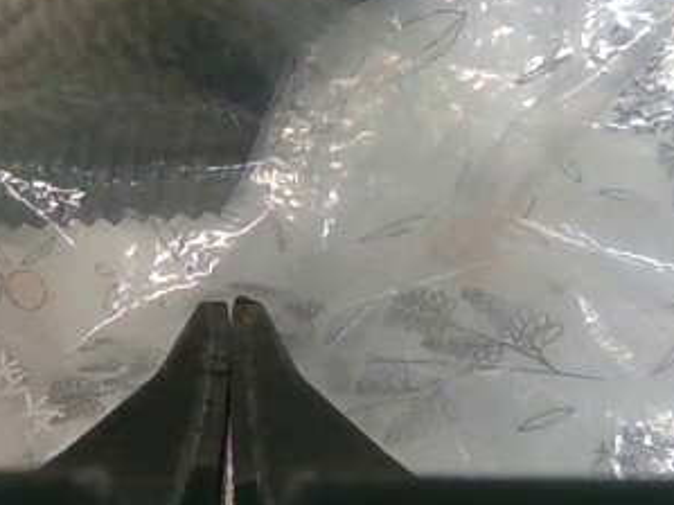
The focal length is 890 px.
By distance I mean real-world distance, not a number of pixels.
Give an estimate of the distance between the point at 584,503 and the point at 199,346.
89 mm

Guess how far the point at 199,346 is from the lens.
119 mm

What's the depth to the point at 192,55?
140 mm

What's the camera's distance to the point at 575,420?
172 mm

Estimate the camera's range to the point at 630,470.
175 mm

